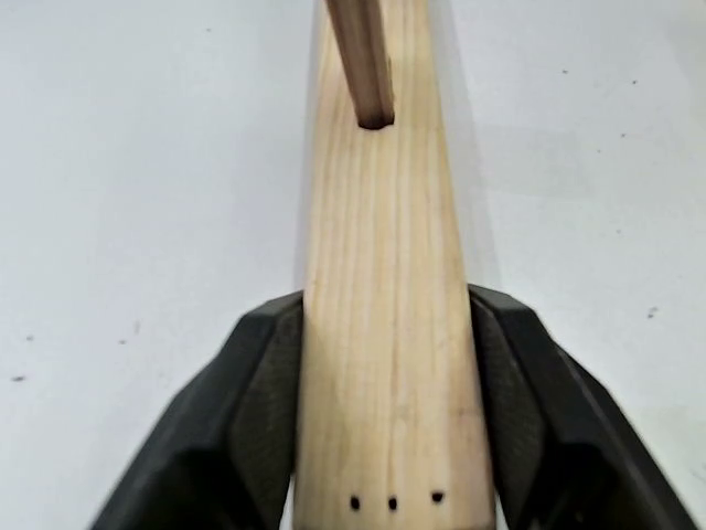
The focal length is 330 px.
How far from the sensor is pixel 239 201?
0.395ft

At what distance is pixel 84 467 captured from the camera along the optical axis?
0.301ft

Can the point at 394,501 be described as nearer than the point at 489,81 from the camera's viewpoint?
Yes

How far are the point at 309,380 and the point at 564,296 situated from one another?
8.4cm

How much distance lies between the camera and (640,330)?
102mm

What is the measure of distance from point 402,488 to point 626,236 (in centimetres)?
11.0

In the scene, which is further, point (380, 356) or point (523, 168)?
point (523, 168)

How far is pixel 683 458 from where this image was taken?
8.8 cm

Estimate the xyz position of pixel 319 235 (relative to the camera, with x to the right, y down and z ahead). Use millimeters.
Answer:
(-14, -13, 92)

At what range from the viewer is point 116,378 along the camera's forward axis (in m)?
0.100

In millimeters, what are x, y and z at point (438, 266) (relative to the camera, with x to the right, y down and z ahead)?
(18, -4, 84)

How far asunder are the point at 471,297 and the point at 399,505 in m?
0.048

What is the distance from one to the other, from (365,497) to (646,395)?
0.085 m

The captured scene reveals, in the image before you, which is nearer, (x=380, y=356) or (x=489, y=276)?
(x=380, y=356)

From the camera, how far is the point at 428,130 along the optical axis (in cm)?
10.0

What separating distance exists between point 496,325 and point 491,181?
0.074m

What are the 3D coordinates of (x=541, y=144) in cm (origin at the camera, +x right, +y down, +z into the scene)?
(6.6, -5.3, 12.9)

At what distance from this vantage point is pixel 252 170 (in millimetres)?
125

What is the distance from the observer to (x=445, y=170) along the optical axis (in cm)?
9.5

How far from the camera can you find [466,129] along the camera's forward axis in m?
0.134

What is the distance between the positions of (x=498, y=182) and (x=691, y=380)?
8.5 cm
